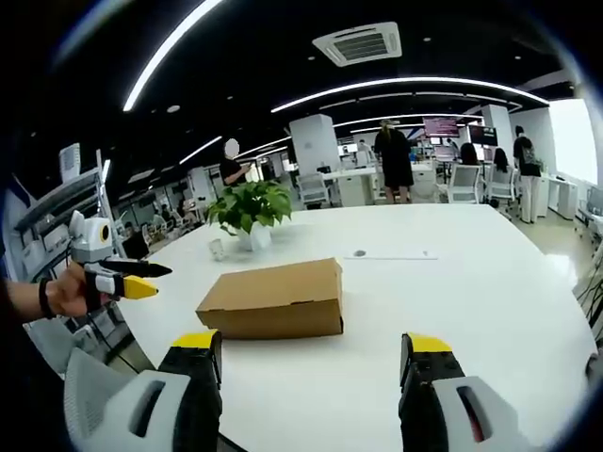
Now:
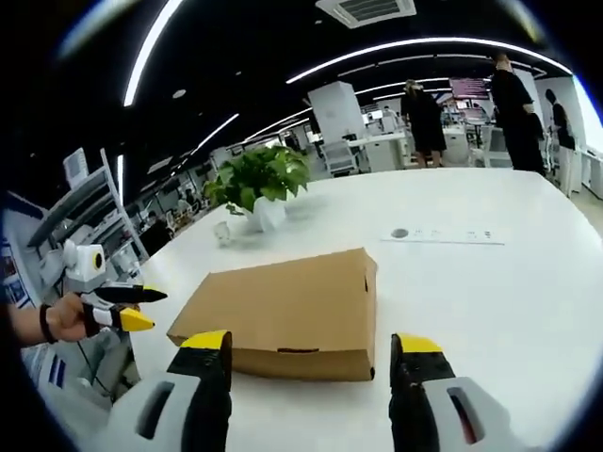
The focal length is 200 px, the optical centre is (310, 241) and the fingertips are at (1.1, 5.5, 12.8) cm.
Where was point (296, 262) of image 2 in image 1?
[285, 266]
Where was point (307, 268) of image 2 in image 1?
[293, 270]
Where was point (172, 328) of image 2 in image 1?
[200, 306]
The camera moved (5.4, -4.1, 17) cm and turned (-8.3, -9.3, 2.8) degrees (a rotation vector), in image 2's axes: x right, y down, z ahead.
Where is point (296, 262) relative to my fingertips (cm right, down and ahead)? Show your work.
Match in image 1: (285, 266)
Lens distortion: small
Without the rotation = (285, 266) rotated by (8.3, 9.3, -2.8) degrees = (318, 237)
Shift in y = 237 − 262 = -25 px
Pixels from centre = 237 − 241 = -4 px
Depth = (focal length × move down − pixels from centre × move ahead) / shift = (200 × (-4.1) − (-4) × 17) / (-25) = (-820 − (-68)) / (-25) = -752 / (-25) = 30.1 cm
Right of the camera = (x − centre x) × depth / focal length = (296 − 310) × 30.1 / 200 = -2.1 cm
Down from the camera = (y − centre y) × depth / focal length = (262 − 241) × 30.1 / 200 = 3.2 cm
From the fingertips = (right, down, depth) − fingertips = (-2.1, 3.2, 30.1) − (1.1, 5.5, 12.8) = (-3.2, -2.3, 17.3) cm
Between the fingers? no
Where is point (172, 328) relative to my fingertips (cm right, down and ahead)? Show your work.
Match in image 1: (200, 306)
Lens distortion: too large to triangulate
Depth ≈ 23.5 cm
Right of the camera ≈ -21.5 cm
Down from the camera ≈ 13.5 cm
From the fingertips = (right, down, depth) − fingertips = (-21.5, 13.5, 23.5) − (1.1, 5.5, 12.8) = (-22.6, 8.0, 10.7) cm
Between the fingers? no
